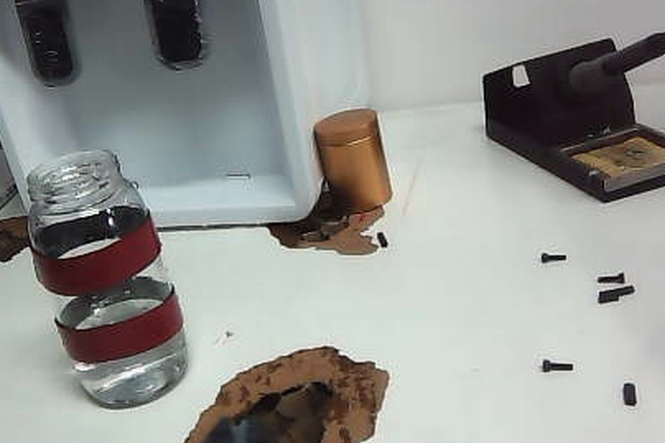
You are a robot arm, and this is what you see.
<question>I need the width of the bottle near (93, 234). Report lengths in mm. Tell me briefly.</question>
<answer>The physical width of the bottle near (93, 234) comes out to 56 millimeters.</answer>
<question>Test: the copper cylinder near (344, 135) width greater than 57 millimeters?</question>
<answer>nope</answer>
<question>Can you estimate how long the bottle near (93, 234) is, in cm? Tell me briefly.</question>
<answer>The real-world length of the bottle near (93, 234) comes to approximately 13.5 centimeters.</answer>
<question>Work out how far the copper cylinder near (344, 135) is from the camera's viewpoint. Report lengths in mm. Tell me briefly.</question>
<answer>In camera coordinates, the copper cylinder near (344, 135) has a depth of 530 millimeters.</answer>
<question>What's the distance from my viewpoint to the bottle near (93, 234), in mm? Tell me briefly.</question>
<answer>The bottle near (93, 234) is at a depth of 360 millimeters.</answer>
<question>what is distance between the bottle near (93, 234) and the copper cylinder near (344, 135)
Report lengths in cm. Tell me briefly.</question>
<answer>distance from the bottle near (93, 234) to the copper cylinder near (344, 135) is roughly 23.7 centimeters</answer>
